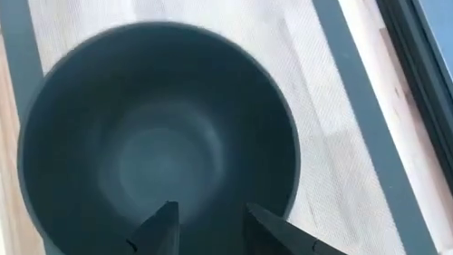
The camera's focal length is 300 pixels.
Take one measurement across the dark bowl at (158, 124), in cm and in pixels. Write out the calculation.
Physical size ~ 14.9 cm
Edge pixels: (22, 125), (296, 183)
Apparent size = sqrt((296 - 22)**2 + (183 - 125)**2) = 280 px
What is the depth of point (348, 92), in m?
0.254
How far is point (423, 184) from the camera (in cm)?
24.6
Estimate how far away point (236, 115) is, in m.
0.189
